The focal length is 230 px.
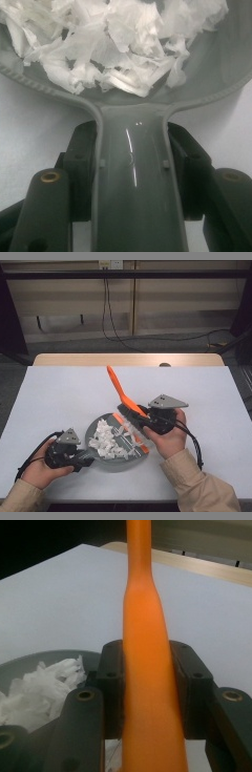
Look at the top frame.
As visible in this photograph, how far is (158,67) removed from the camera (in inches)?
5.15

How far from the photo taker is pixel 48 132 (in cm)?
11.4

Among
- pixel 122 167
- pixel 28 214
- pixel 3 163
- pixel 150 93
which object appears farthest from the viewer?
pixel 150 93

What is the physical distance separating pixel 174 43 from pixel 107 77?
52mm

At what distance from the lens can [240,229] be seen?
0.055m

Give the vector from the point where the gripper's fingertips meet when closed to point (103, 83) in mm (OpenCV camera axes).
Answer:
(-12, -30, 6)

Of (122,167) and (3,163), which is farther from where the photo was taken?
(3,163)

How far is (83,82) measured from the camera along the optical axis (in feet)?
0.383

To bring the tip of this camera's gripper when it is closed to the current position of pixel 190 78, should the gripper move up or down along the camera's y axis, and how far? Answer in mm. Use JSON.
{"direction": "up", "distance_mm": 35}

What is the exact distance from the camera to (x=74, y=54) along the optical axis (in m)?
0.122

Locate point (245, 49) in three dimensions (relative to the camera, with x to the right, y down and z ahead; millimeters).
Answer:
(73, -47, 147)

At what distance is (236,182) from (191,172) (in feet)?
0.044

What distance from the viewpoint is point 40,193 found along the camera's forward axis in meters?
0.063

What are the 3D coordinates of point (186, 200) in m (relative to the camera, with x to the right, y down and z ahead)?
(0.021, 0.026, 0.081)

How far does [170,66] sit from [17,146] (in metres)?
0.094

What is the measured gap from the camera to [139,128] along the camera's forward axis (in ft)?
0.302

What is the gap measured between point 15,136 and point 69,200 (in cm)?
6.4

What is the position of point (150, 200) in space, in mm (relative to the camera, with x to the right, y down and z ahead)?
(8, 25, 77)

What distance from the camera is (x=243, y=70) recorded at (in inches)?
5.16

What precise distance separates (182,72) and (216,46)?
40 millimetres

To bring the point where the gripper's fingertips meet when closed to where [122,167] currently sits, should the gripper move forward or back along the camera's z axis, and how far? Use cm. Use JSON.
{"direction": "back", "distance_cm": 3.1}

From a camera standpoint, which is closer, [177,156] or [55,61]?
[177,156]

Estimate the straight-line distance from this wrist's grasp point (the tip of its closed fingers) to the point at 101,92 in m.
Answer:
0.028

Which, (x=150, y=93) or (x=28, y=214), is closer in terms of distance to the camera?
(x=28, y=214)

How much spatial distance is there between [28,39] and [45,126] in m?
0.048

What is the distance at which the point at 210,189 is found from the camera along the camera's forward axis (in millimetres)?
71

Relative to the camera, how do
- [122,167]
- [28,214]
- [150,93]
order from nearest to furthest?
1. [28,214]
2. [122,167]
3. [150,93]
